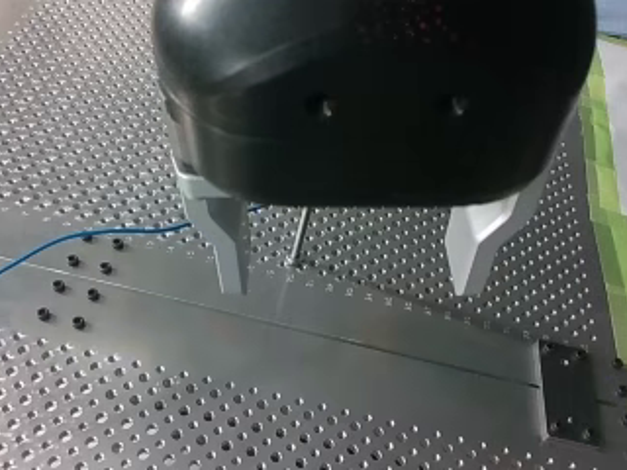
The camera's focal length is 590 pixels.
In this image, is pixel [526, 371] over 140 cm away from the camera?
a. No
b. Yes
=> a
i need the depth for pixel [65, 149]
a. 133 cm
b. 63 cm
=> b
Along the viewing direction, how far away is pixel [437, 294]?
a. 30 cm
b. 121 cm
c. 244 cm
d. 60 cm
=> d
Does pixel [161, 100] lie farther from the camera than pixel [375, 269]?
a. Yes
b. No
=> a
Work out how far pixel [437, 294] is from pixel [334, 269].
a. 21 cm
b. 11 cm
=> b
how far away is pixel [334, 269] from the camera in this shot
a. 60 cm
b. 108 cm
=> a
